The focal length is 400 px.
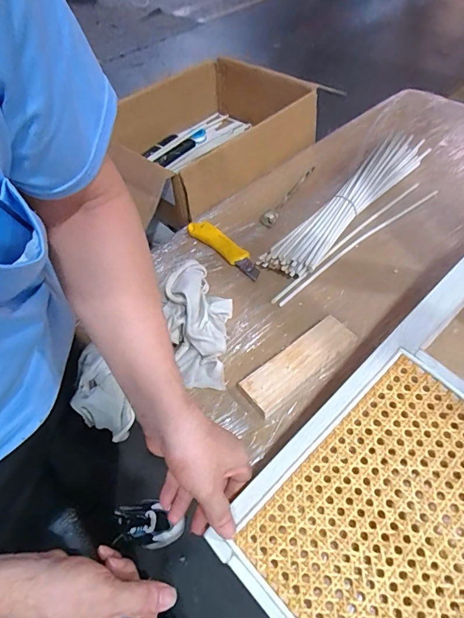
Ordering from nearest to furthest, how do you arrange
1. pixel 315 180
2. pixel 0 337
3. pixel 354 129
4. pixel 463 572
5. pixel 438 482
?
1. pixel 0 337
2. pixel 463 572
3. pixel 438 482
4. pixel 315 180
5. pixel 354 129

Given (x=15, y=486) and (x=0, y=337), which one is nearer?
(x=0, y=337)

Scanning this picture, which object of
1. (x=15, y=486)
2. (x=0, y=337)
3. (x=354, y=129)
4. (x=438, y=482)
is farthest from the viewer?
(x=354, y=129)

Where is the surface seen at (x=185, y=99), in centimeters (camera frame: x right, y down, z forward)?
(-12.5, -56.6, 106.5)

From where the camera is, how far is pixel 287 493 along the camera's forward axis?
408 mm

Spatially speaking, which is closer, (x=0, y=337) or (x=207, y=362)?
(x=0, y=337)

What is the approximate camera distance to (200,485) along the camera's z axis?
0.361m

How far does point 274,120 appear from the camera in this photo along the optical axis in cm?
82.5

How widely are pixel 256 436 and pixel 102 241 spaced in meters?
0.294

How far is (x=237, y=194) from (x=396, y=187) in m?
0.299

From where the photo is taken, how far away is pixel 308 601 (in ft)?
1.200

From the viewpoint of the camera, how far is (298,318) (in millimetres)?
584

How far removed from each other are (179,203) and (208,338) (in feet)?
1.053

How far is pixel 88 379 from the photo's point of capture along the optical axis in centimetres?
54.4

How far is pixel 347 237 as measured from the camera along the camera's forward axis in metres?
0.661

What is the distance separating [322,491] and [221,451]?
0.379 feet

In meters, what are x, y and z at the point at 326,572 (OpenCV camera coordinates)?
(0.089, 0.249, 0.372)

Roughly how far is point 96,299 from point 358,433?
302 mm

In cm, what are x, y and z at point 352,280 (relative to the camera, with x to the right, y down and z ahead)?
(18.8, -4.4, 61.7)

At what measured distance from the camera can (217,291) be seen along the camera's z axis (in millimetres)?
619

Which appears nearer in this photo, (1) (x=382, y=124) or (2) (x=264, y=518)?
(2) (x=264, y=518)

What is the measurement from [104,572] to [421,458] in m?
0.317

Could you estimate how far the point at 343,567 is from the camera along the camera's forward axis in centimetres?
37.2
